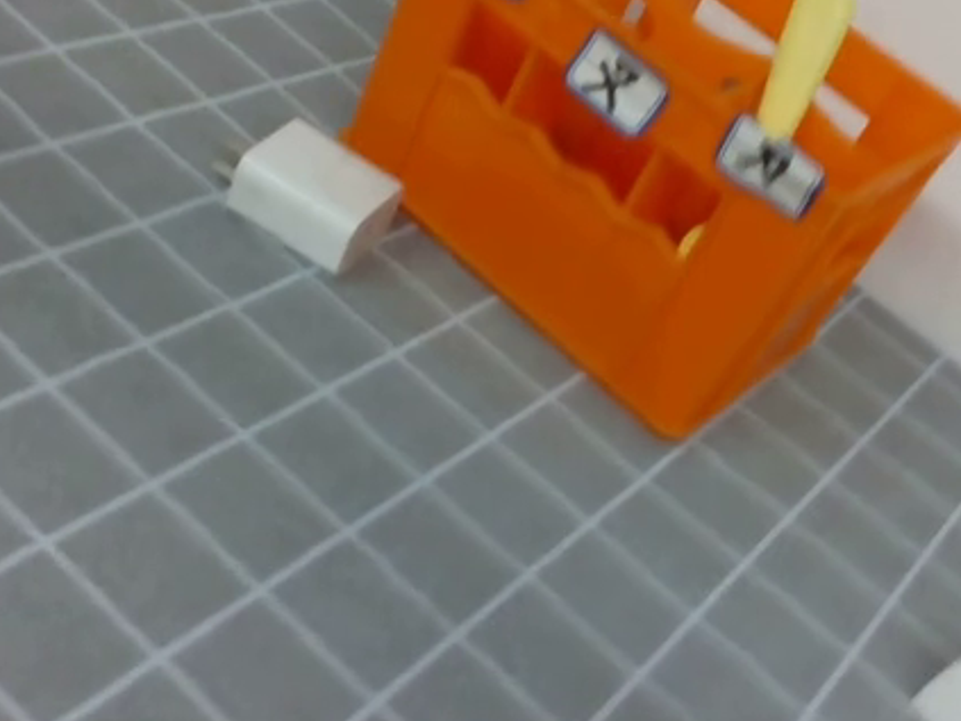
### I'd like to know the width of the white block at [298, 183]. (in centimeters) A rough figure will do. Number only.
4

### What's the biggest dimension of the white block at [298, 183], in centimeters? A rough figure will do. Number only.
6

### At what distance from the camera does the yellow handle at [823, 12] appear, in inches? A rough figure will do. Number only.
19

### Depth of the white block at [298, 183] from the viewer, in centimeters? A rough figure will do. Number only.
50

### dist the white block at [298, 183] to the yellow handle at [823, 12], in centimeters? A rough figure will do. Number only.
20

